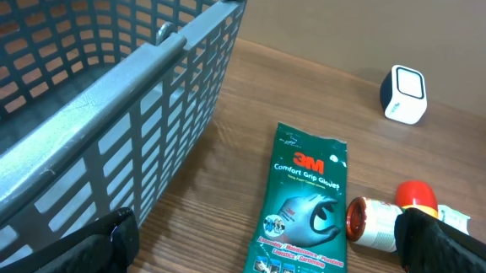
Q1. If the picture were flipped upside down, would the packet seen at (299,243) be below the white barcode scanner?
(A) no
(B) yes
A1. (A) no

Q2. If a spotlight crossed the photo starting at the left edge, would it light the white barcode scanner after or before lighting the centre?
(A) before
(B) after
A2. (B) after

Q3. Sorting by position in the frame with the highest in the image listed first, which of the white barcode scanner or the packet seen at (299,243) comes first?
(A) the packet
(B) the white barcode scanner
A3. (B) the white barcode scanner

Q4. If a divider is placed between the packet seen at (299,243) and the white barcode scanner, on which side of it in the image does the packet seen at (299,243) end up, left or right?
(A) right
(B) left
A4. (B) left

